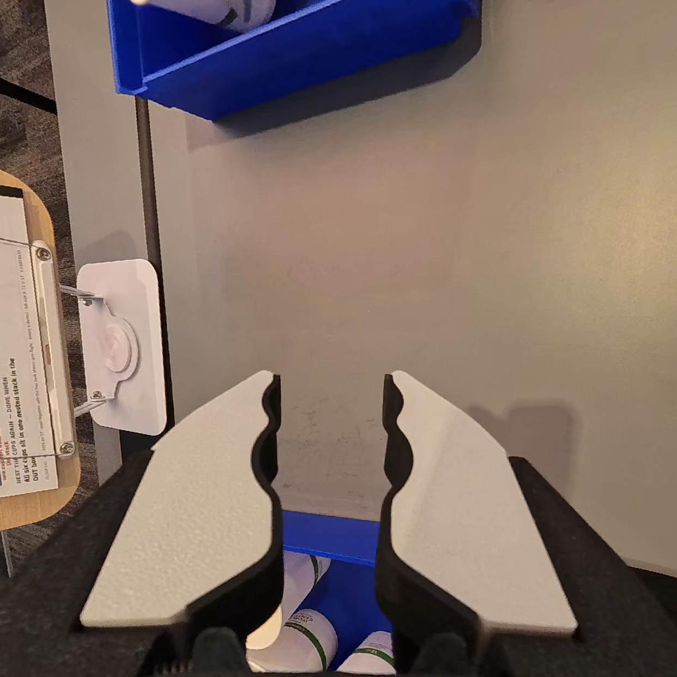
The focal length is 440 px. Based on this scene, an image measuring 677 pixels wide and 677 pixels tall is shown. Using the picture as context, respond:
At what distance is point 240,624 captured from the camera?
65 millimetres

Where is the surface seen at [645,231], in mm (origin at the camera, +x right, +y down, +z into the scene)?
(212, -69, 319)

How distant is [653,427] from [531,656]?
329mm

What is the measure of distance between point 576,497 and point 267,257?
1.195 ft

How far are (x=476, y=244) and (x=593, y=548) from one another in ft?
1.081

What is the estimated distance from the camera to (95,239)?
0.614m

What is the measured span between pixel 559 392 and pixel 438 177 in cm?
20.1

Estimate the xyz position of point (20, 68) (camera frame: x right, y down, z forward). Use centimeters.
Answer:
(-126.1, -103.6, 192.3)

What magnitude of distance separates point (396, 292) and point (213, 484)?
0.341 metres

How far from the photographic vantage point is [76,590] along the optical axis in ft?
0.197

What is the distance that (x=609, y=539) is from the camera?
322 mm

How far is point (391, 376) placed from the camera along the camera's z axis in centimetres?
12.7

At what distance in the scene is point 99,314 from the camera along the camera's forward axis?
0.606 metres

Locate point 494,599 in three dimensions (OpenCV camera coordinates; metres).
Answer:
(0.024, 0.039, 0.061)

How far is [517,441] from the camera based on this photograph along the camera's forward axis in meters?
0.356

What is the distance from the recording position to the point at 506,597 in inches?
2.40

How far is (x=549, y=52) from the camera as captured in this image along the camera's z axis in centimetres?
35.0
